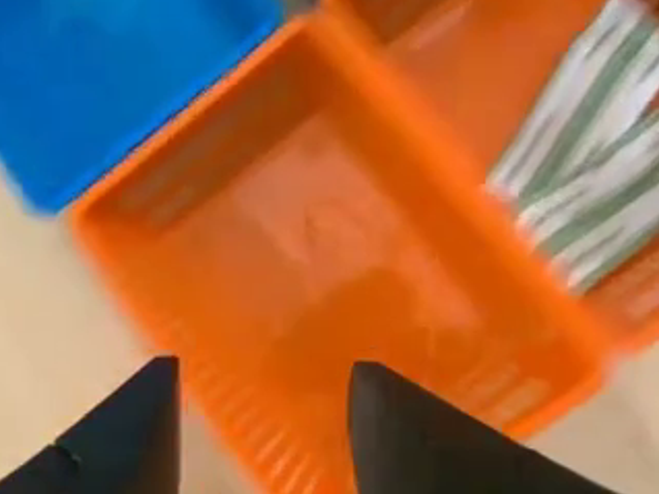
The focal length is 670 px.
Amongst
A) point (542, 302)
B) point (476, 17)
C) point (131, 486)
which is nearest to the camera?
point (131, 486)

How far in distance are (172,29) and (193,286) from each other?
0.111 metres

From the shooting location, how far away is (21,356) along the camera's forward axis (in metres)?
0.279

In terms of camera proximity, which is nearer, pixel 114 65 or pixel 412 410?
pixel 412 410

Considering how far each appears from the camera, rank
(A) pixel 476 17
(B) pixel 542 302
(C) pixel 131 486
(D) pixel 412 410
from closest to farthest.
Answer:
(C) pixel 131 486, (D) pixel 412 410, (B) pixel 542 302, (A) pixel 476 17

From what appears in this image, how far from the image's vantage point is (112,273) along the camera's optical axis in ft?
0.732

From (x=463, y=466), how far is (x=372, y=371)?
0.031m

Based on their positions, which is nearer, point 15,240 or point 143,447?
point 143,447

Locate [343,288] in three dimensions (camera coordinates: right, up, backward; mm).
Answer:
(5, -17, -272)

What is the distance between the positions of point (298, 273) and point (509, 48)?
117mm

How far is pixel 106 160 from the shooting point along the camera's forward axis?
0.229m

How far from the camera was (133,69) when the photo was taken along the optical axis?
286mm

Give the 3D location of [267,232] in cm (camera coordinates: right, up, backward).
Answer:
(-2.6, 0.6, -27.6)

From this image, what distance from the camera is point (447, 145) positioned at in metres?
0.223

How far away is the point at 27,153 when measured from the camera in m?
0.245

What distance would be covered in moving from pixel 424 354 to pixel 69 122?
178 mm

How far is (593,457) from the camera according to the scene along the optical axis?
26.6cm

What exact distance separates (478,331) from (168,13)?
18.3cm

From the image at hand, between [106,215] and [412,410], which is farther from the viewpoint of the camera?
[106,215]

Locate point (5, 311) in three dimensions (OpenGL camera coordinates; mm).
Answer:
(-146, -28, -281)

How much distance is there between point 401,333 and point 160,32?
0.533 feet

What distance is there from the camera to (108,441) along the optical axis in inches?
2.78

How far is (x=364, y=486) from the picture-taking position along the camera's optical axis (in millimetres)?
98
